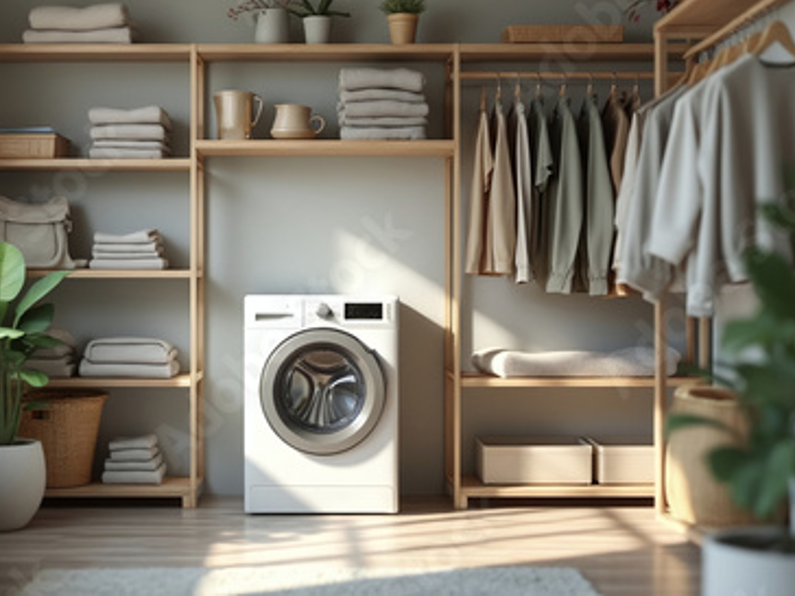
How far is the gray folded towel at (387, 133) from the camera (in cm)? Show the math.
Endpoints: (339, 133), (425, 133)
Physical size ≈ 34.5 cm
Size in the image = 425 - 339 = 86 px
Focal length ≈ 1140 px
Depth = focal length · physical size / size in the image = 1140 · 34.5 / 86 = 457.3 cm
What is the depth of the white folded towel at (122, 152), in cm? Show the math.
Endpoints: (88, 153), (166, 153)
Physical size ≈ 31.8 cm
Size in the image = 166 - 88 = 78 px
Depth = focal length · physical size / size in the image = 1140 · 31.8 / 78 = 464.8 cm
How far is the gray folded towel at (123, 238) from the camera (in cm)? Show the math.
Endpoints: (93, 239), (160, 235)
Physical size ≈ 27.5 cm
Size in the image = √((160 - 93)² + (239 - 235)²) = 67 px
Depth = focal length · physical size / size in the image = 1140 · 27.5 / 67 = 467.9 cm
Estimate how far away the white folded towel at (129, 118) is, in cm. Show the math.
Endpoints: (87, 114), (169, 117)
Physical size ≈ 33.4 cm
Size in the image = √((169 - 87)² + (117 - 114)²) = 82 px
Depth = focal length · physical size / size in the image = 1140 · 33.4 / 82 = 464.3 cm
